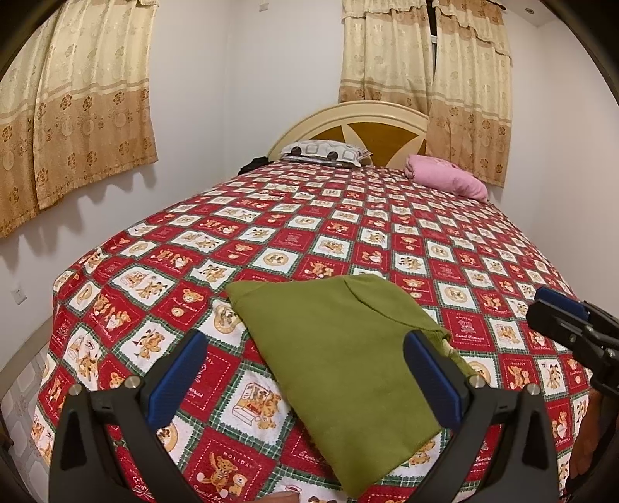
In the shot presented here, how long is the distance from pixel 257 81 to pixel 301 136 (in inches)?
28.51

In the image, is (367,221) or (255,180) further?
(255,180)

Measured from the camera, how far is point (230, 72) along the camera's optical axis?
1.64 metres

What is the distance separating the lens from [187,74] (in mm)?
1259

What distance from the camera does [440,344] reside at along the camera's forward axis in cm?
23.0

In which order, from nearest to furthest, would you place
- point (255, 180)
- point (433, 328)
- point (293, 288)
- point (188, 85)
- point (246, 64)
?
point (433, 328) < point (293, 288) < point (255, 180) < point (188, 85) < point (246, 64)

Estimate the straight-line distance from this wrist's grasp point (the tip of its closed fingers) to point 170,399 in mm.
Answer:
82

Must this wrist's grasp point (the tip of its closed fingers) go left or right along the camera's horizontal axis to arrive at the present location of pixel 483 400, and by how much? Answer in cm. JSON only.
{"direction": "right", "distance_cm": 6.1}

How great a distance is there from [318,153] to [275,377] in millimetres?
1566

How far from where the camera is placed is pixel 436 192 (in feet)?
3.75

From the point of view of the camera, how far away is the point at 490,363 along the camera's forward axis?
0.24 meters

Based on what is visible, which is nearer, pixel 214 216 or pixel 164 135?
pixel 214 216

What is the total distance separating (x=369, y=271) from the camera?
45.4 cm

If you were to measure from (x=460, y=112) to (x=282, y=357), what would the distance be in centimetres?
204.9

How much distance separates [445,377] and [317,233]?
51.8cm

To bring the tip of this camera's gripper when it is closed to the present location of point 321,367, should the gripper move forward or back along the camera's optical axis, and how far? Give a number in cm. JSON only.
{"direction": "forward", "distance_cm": 9.1}

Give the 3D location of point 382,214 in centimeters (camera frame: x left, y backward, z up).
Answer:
(-26.6, -73.9, 16.4)

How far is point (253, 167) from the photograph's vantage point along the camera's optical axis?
1.81 m

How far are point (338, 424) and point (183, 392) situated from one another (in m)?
0.15

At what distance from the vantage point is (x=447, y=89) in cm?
119.6

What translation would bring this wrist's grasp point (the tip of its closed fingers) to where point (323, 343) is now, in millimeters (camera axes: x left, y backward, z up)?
(-24, -117, -52)

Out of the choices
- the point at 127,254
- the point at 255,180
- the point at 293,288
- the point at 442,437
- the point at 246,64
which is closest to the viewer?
the point at 442,437

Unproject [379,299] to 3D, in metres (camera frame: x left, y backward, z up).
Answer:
(-0.106, -0.308, -0.049)

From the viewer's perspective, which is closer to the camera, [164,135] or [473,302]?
[473,302]

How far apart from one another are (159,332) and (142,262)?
227mm

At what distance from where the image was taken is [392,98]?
144.3cm

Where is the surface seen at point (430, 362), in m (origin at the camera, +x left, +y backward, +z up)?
(-0.052, -0.079, -0.040)
